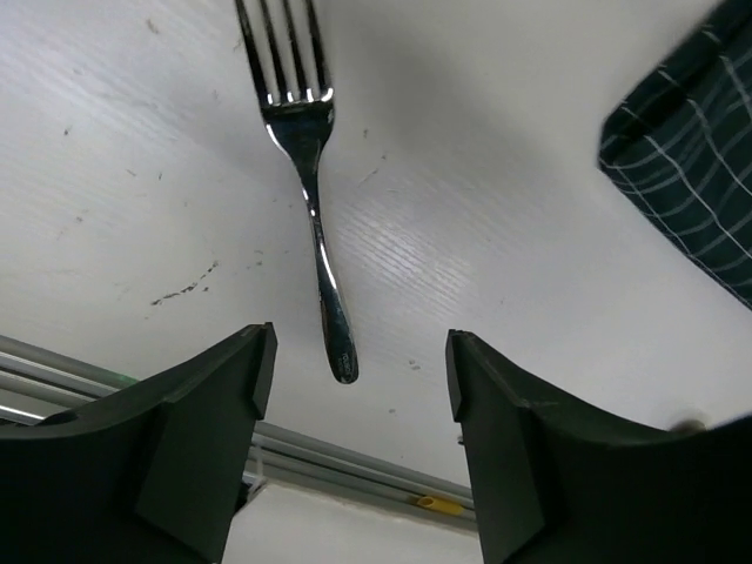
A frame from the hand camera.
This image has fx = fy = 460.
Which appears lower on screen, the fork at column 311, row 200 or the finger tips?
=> In the photo, the finger tips appear lower than the fork at column 311, row 200.
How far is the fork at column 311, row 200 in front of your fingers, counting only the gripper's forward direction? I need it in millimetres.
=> Moving straight along its axis, the tool tip reaches the level of the fork at column 311, row 200 after 60 millimetres.
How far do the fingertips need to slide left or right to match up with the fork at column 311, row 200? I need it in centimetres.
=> The lateral move that lines the hand up with the fork at column 311, row 200 is 2.0 centimetres left.
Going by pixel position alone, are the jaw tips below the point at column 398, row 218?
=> Yes.
